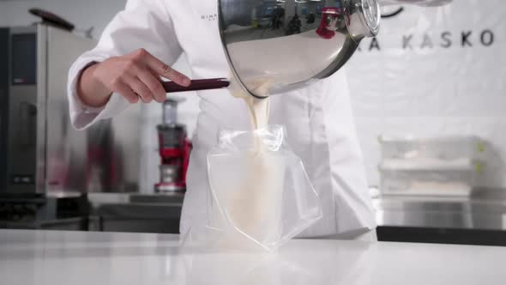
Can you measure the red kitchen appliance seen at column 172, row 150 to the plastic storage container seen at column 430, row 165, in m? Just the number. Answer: 0.98
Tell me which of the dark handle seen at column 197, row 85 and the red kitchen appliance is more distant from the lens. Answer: red kitchen appliance
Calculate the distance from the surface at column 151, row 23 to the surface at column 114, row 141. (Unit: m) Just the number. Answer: 1.54
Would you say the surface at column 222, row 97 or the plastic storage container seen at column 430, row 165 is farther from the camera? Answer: plastic storage container seen at column 430, row 165
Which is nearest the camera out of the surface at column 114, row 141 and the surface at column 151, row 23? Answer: surface at column 151, row 23
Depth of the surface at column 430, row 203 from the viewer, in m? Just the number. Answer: 2.82
